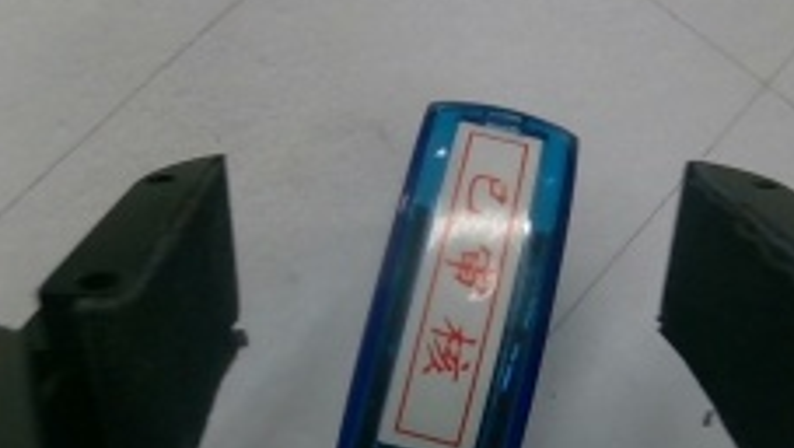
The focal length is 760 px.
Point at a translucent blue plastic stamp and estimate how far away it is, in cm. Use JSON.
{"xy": [466, 281], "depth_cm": 8.1}
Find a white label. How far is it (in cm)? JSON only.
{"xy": [480, 208], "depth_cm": 8.3}
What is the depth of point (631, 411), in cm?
13.5
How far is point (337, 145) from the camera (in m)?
0.148
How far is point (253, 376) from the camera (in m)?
0.136
